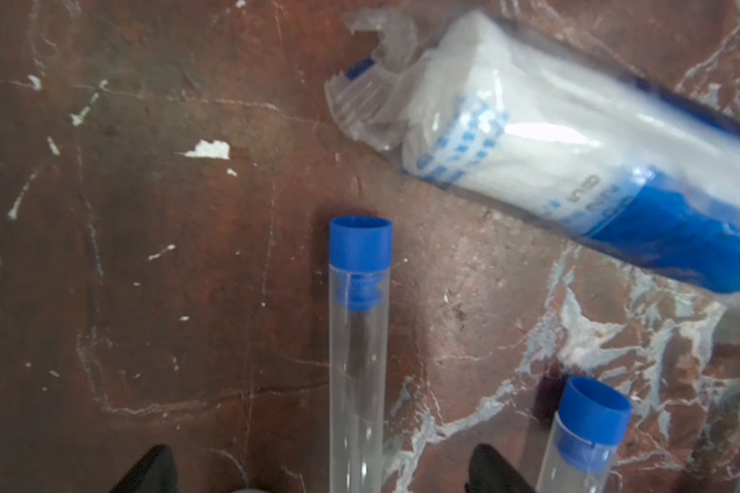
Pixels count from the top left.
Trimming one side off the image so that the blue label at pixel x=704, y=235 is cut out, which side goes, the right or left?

right

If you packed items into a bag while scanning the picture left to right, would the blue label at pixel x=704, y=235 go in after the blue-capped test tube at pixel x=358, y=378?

yes

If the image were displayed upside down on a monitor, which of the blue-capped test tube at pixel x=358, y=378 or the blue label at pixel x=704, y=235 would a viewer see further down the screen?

the blue label

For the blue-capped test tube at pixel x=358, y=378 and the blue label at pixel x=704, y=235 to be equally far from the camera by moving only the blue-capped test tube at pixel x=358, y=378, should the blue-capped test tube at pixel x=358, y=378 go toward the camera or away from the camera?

toward the camera

